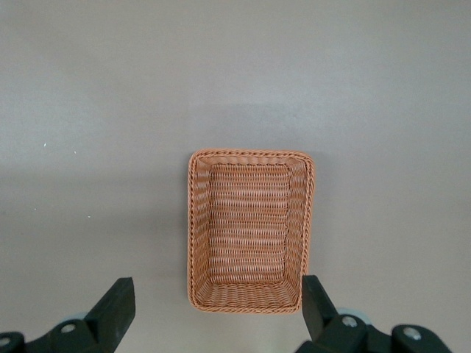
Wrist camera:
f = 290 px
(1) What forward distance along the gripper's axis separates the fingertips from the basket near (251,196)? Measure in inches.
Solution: 17.4 inches.
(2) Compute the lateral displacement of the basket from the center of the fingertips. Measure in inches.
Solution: 1.8 inches to the right.
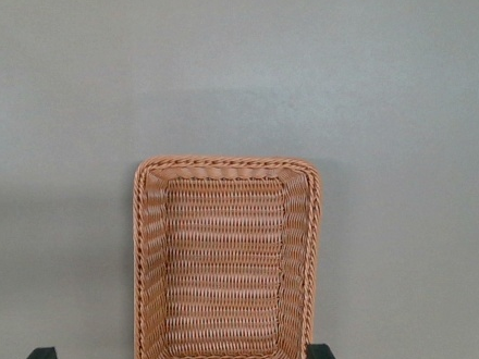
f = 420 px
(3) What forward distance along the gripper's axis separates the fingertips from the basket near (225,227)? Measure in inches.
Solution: 17.4 inches.
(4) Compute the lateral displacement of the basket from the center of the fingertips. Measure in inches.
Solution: 1.5 inches to the right.
